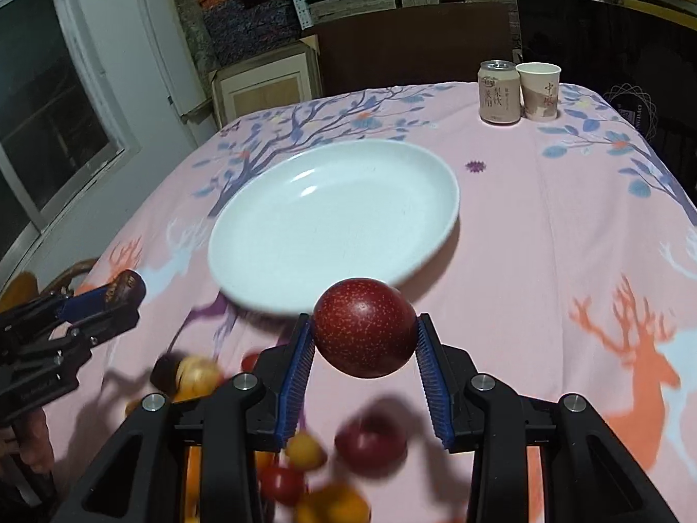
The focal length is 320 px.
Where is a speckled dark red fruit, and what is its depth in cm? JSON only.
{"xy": [364, 327], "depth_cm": 10.2}
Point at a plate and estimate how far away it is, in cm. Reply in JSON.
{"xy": [333, 206], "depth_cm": 35.3}
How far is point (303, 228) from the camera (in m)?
0.34
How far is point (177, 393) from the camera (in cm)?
19.9
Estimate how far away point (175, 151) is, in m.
1.36
